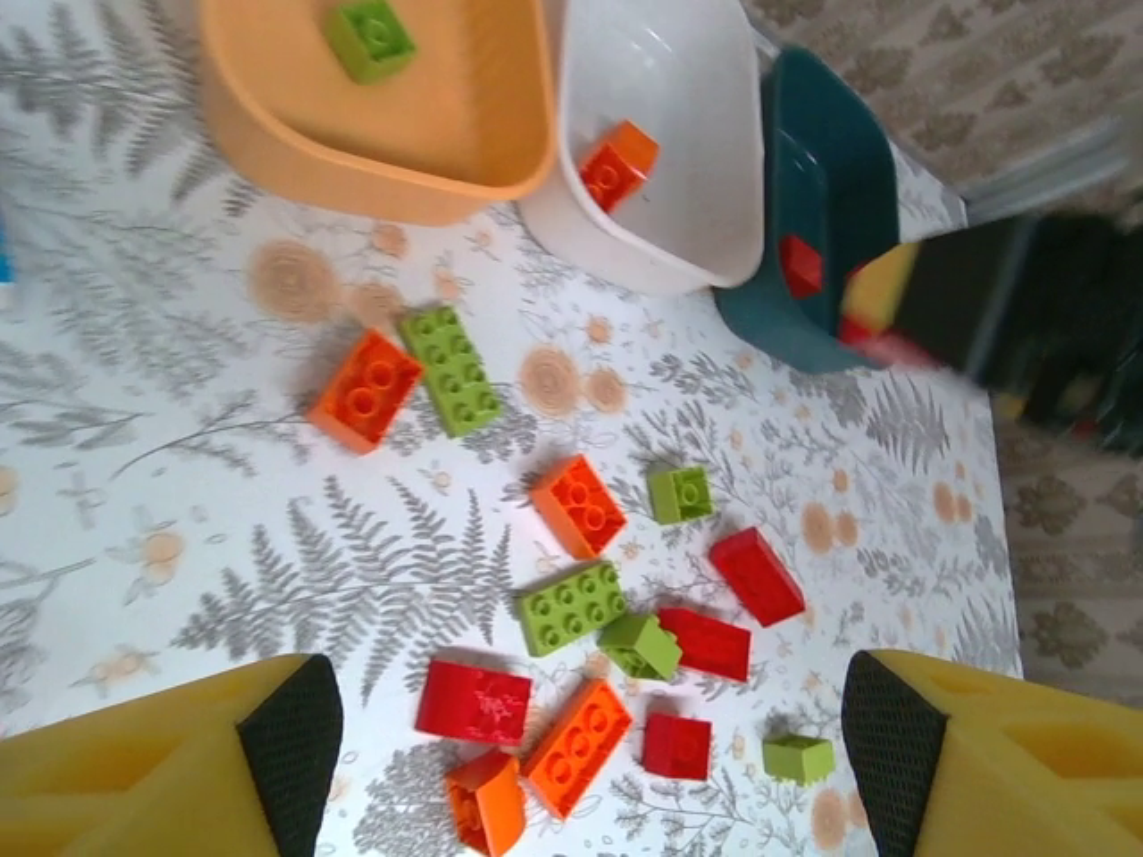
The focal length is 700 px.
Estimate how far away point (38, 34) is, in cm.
27.7
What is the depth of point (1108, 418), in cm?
22.1
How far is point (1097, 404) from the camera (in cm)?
21.7
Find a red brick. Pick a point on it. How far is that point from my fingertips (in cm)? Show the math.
Where the fingertips would meet: at (590, 684), depth ~ 9.4 cm
Red brick: at (800, 265), depth ~ 52.6 cm
Ahead = object depth - fingertip depth = 52.6 - 9.4 = 43.2 cm
Right of the fingertips ~ 16.8 cm
Down from the fingertips ~ -15.9 cm
Distance = sqrt(ahead**2 + right**2 + down**2) = sqrt(43.2**2 + 16.8**2 + (-15.9)**2) = 49.0 cm
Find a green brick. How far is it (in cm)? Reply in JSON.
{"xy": [368, 36], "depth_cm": 33.9}
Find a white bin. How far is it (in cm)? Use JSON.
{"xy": [670, 72], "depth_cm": 51.6}
